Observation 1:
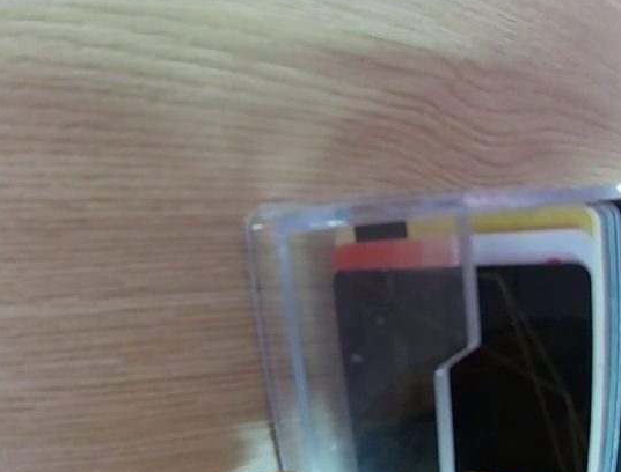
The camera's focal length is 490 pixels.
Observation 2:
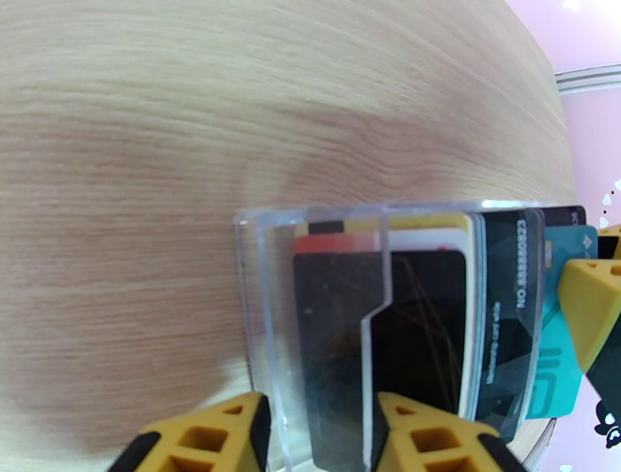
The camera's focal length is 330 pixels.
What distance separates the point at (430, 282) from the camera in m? 0.083
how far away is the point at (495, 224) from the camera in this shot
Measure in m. 0.088
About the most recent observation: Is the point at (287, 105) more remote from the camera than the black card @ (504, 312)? Yes
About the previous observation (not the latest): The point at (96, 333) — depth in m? 0.088
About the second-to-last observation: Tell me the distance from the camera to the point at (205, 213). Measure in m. 0.099
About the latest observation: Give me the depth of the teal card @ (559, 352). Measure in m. 0.098
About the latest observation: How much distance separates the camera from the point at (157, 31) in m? 0.084
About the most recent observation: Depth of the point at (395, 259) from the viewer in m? 0.088
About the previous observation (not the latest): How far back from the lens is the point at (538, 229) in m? 0.076
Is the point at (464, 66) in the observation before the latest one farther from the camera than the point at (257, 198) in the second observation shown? Yes
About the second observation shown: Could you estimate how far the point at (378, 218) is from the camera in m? 0.091
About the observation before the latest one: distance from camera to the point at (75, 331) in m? 0.086
